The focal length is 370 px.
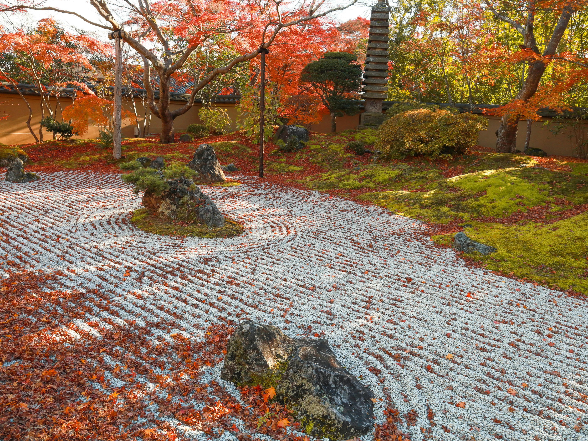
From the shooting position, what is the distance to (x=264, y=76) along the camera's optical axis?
13.1 metres

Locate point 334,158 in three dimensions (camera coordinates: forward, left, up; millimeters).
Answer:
(17197, -1905, 2887)

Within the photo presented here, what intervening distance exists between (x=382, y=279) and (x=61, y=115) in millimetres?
20726

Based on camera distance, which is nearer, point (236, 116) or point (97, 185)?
point (97, 185)

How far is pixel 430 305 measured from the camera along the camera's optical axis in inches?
213

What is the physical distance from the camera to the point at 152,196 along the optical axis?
8942 millimetres

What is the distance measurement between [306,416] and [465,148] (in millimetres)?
14106

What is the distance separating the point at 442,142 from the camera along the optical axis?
14.5 metres

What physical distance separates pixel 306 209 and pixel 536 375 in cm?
753

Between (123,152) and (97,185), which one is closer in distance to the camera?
(97,185)

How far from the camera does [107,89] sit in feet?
66.2

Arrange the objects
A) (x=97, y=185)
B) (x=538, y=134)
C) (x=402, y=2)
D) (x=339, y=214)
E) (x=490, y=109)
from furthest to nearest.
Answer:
(x=402, y=2)
(x=538, y=134)
(x=490, y=109)
(x=97, y=185)
(x=339, y=214)

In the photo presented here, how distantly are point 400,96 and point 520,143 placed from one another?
874 cm

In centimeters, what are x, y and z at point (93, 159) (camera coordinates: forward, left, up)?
(1662, 885, 268)

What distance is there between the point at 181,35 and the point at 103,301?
13.8 metres

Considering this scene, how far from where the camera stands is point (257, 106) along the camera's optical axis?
19.0 m

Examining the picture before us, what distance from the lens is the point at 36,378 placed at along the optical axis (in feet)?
11.5

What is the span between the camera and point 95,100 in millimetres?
18606

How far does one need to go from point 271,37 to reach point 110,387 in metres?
16.9

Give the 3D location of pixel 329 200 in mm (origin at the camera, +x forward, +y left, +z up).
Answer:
(12095, -1153, 657)

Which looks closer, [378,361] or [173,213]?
[378,361]

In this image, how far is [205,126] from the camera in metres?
21.7

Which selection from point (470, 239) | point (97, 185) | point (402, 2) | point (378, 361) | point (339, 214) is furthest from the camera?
point (402, 2)
